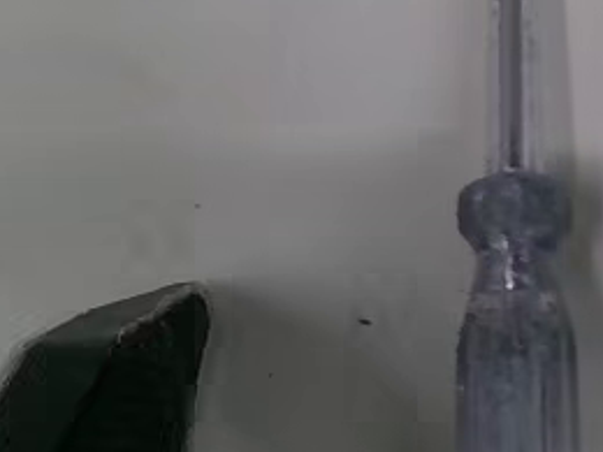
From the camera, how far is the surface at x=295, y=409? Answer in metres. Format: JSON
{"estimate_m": 0.102}
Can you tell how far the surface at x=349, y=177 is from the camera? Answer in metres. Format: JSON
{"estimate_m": 0.108}
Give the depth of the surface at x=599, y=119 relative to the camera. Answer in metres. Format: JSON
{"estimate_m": 0.105}
